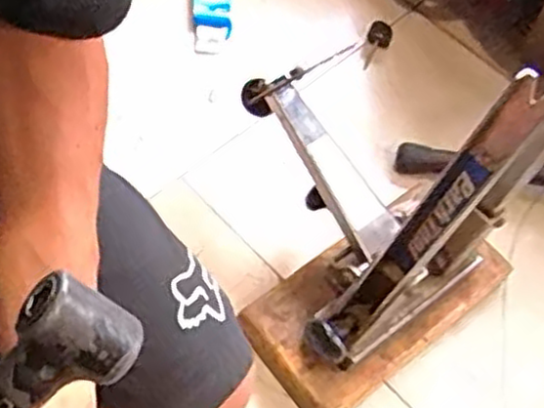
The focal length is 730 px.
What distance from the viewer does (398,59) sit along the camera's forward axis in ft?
4.230

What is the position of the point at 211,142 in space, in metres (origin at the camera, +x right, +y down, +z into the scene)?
(-0.100, -0.100, 1.169)

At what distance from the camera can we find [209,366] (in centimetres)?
49.7

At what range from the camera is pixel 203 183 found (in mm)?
1135

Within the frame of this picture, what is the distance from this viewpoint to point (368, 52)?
1.310m

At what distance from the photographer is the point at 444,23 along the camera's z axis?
136.4cm

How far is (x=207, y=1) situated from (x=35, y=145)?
0.952 meters

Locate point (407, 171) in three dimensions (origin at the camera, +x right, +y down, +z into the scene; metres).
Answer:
(0.208, -0.054, 1.179)

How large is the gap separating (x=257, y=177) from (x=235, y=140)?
74mm

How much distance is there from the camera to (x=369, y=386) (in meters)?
0.970

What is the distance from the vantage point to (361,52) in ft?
4.312

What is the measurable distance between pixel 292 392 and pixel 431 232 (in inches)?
12.52

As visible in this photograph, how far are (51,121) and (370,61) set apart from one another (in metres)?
0.971

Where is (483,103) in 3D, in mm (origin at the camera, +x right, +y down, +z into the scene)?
(345, -169, 1251)

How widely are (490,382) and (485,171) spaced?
0.447 m

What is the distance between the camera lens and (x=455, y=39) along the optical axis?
1.352 m

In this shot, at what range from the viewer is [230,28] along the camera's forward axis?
4.166 feet
